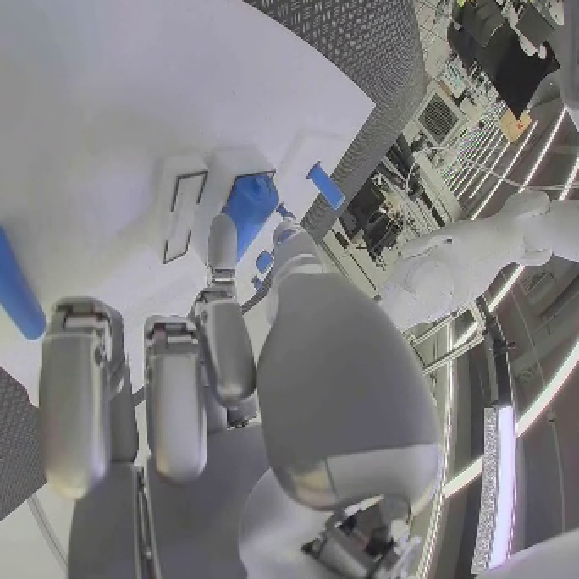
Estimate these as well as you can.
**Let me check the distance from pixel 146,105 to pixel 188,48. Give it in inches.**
1.0 inches.

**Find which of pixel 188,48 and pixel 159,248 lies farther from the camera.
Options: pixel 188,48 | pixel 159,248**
pixel 159,248

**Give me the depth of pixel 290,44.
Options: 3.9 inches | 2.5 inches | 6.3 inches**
3.9 inches

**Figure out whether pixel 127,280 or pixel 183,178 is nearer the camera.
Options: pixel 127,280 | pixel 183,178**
pixel 183,178

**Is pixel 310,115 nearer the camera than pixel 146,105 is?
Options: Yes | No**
No

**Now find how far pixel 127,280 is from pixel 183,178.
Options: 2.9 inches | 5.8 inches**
2.9 inches

